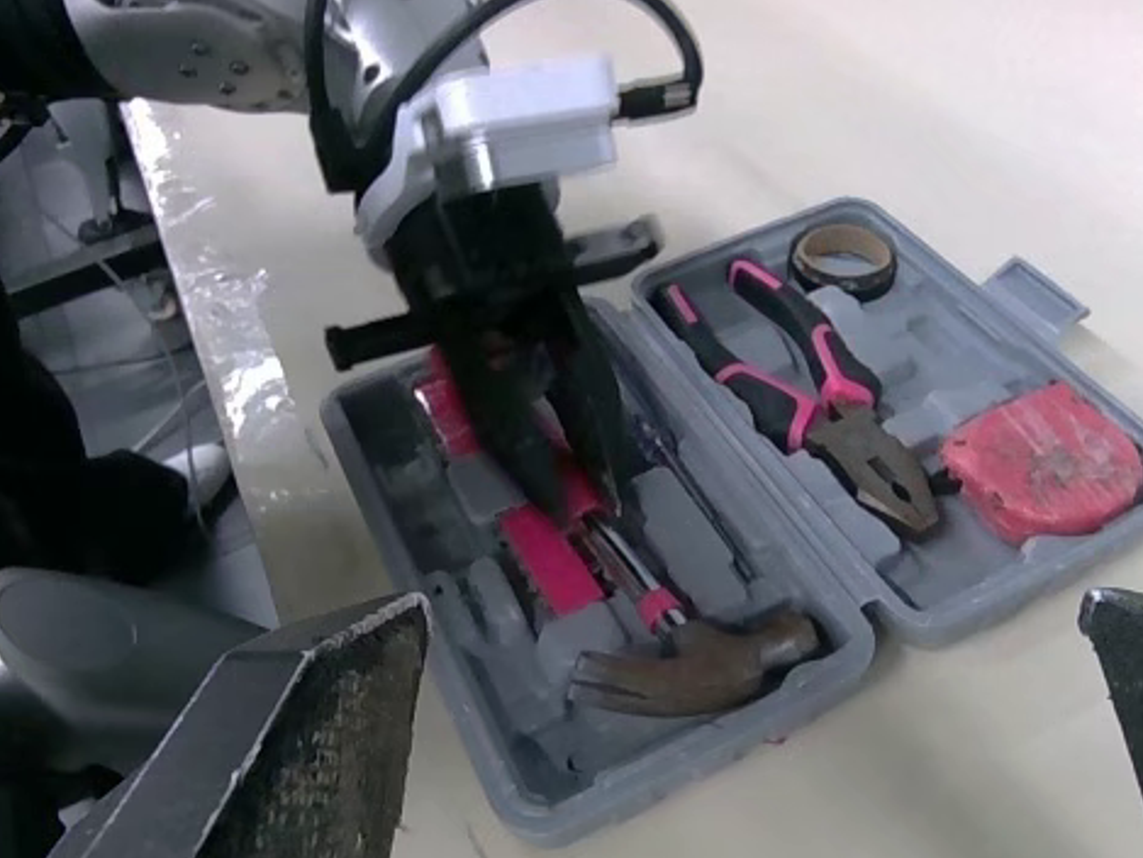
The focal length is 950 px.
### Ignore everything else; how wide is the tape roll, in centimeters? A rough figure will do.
around 4cm

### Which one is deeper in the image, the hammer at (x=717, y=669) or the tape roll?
the tape roll

